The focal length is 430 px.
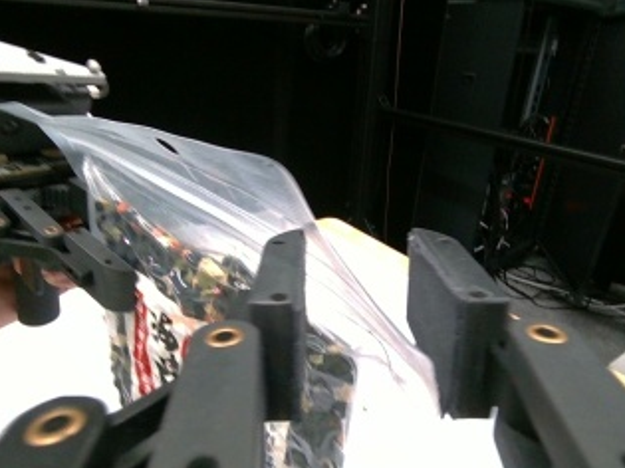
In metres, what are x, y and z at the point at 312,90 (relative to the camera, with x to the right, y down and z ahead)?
(0.001, -0.514, 1.540)

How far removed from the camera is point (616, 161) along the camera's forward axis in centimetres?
98.2

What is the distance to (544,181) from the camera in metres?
2.01

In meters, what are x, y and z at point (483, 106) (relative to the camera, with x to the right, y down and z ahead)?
(0.605, -0.454, 1.512)

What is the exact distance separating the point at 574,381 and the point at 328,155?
5.429ft

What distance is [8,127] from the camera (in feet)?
0.74

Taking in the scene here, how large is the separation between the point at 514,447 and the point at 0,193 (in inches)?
9.56

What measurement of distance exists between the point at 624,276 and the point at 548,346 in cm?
232.3

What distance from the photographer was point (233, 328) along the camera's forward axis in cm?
7.4

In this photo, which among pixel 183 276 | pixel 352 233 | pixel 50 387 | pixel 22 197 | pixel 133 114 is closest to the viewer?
pixel 183 276

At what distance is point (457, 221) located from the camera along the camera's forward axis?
179.7cm

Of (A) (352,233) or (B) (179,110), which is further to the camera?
(B) (179,110)

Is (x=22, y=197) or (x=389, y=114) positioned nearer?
(x=22, y=197)

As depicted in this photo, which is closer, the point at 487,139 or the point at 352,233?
the point at 352,233

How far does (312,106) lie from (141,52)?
1.976 ft

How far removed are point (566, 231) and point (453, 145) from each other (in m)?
0.66

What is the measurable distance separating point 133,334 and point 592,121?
74.09 inches

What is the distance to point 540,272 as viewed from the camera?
207.1cm

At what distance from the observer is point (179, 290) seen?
169 millimetres

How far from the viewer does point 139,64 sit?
1.20 m

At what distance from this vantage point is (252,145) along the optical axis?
1493 mm

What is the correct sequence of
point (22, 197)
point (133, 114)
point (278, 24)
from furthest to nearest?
point (278, 24)
point (133, 114)
point (22, 197)

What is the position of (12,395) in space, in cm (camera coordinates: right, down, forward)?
(-26.8, 14.5, 38.9)
